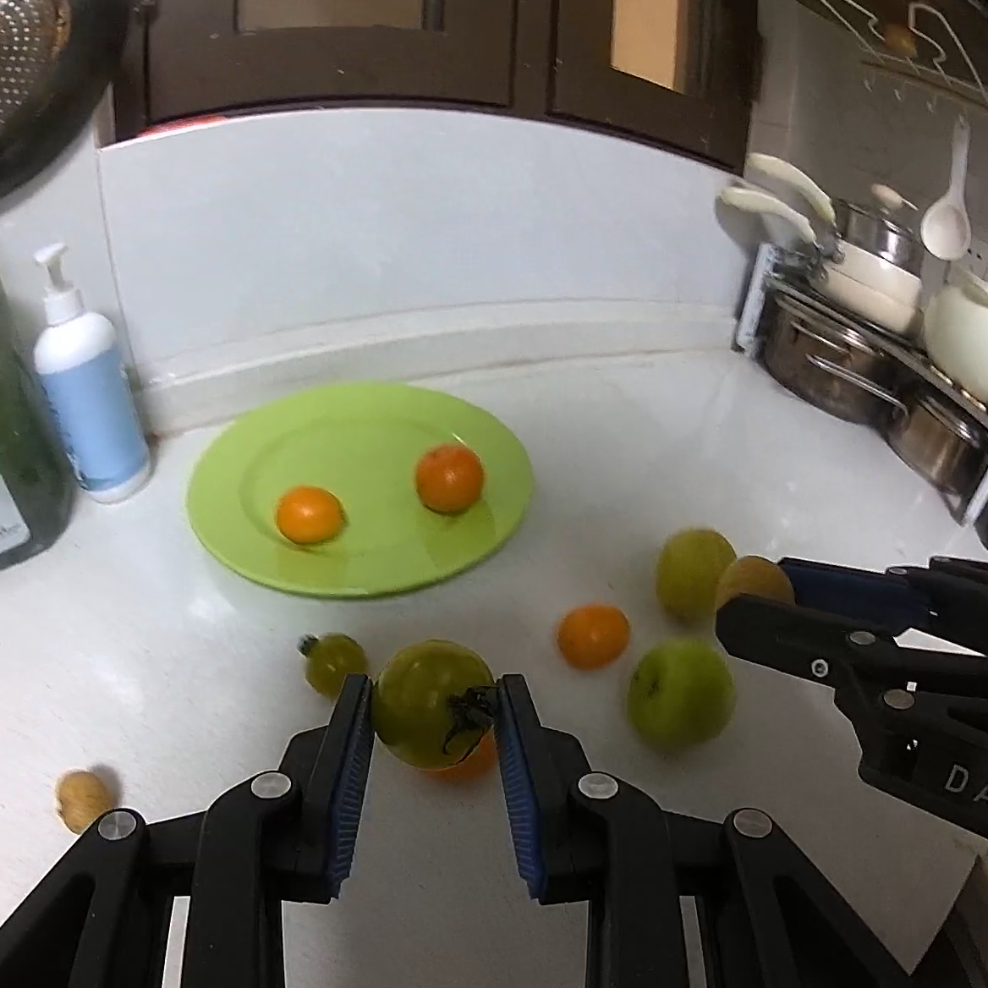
quick check: the green plate or the yellow-green tomato at column 427, row 721 closer to cam?
=> the yellow-green tomato
Width of the yellow-green tomato at column 427, row 721 please. Roughly is fine.
=> 0.02 meters
